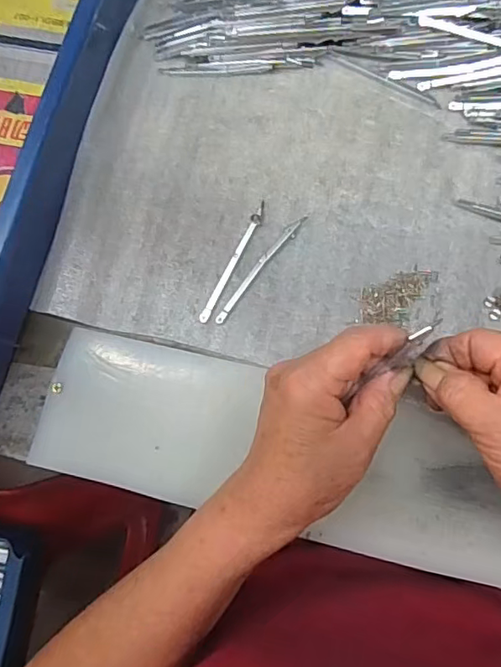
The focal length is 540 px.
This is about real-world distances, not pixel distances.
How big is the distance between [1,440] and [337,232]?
268 mm

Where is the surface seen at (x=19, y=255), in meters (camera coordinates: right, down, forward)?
(-0.146, -0.050, 0.339)

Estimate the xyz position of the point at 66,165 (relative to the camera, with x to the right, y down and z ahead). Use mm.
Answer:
(-130, -119, 373)

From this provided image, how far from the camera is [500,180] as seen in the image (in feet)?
1.19

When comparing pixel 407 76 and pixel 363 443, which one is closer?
pixel 363 443

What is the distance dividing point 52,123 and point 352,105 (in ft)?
0.69

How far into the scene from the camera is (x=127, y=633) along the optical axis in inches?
10.85

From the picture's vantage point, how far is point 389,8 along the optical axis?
0.36 meters

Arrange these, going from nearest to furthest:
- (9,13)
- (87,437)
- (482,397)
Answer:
(482,397), (87,437), (9,13)

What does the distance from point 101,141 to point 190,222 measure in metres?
0.09

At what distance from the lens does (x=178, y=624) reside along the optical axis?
27.2 cm

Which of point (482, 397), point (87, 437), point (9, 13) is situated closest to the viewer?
point (482, 397)

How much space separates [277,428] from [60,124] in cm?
24.4

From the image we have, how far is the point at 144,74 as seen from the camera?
402mm

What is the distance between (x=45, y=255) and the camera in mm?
379

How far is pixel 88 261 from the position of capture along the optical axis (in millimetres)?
374

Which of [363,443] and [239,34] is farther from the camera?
[239,34]

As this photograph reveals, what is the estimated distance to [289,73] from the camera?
1.291 feet

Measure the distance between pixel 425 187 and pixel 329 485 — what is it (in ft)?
0.73

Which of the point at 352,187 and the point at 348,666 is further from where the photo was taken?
the point at 352,187

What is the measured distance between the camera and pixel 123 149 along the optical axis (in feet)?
1.29

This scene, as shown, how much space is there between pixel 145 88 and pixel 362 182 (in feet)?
0.60

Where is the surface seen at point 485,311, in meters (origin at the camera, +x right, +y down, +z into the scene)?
(0.153, -0.015, 0.351)
